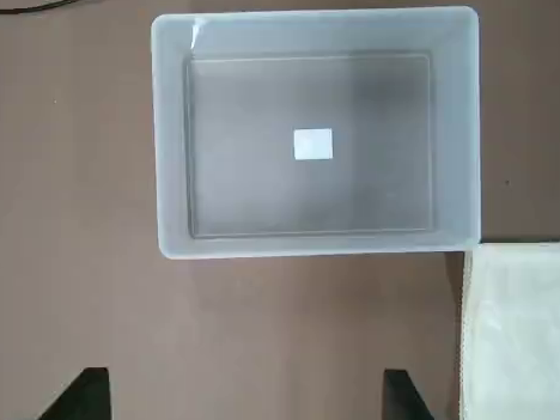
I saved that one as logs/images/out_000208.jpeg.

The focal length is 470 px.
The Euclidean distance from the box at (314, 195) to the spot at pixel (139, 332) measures 27 cm.
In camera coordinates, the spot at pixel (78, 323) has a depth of 56 cm.
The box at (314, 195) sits 57 cm from the camera.
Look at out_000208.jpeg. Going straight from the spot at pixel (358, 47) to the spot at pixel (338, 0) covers 6 cm.
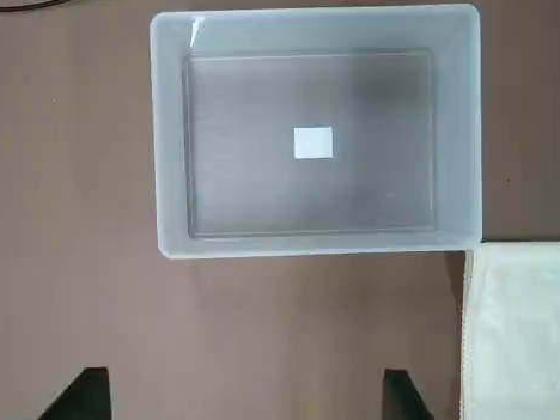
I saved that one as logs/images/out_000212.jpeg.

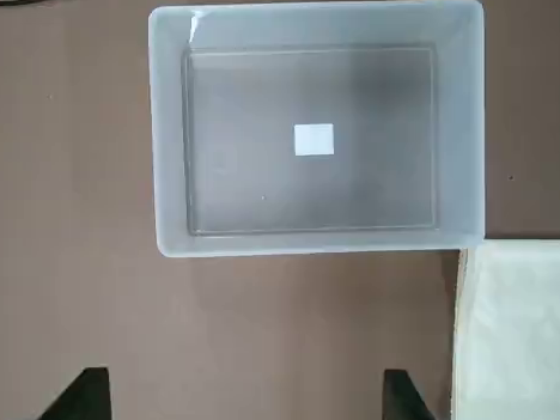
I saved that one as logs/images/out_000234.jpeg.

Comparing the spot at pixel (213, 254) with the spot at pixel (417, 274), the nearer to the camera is the spot at pixel (213, 254).
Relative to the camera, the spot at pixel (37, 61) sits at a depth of 55 cm.
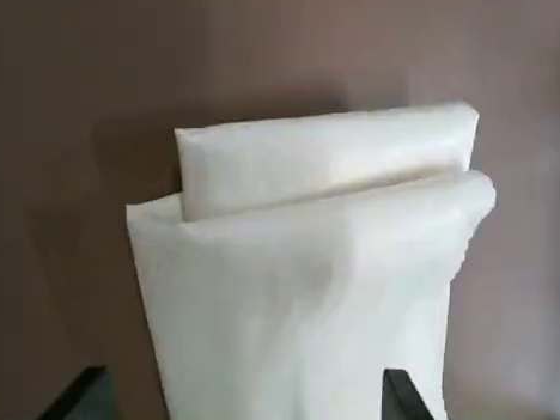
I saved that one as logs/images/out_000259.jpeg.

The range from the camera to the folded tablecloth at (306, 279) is 19 cm.
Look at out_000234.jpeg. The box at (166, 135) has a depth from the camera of 48 cm.
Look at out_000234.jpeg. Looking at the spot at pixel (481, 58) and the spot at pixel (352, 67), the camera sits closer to the spot at pixel (481, 58).
